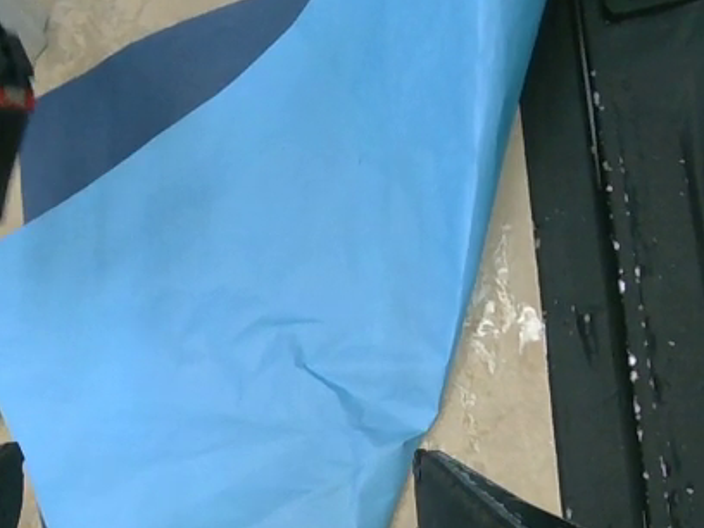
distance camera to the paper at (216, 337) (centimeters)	42.4
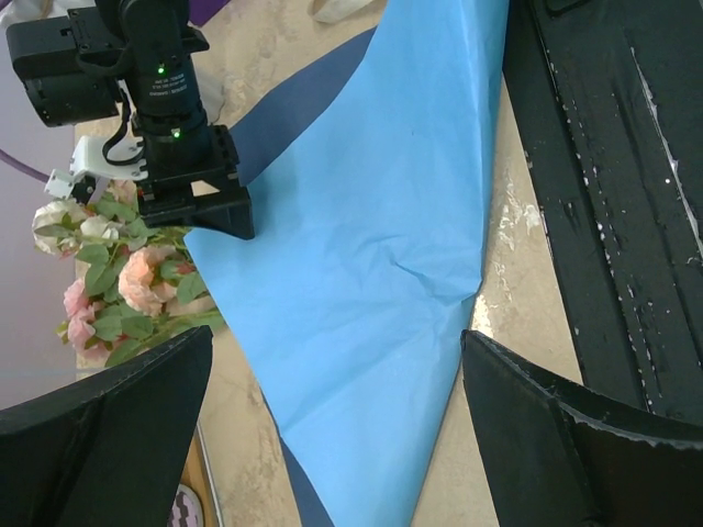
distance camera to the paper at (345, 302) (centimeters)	43.5
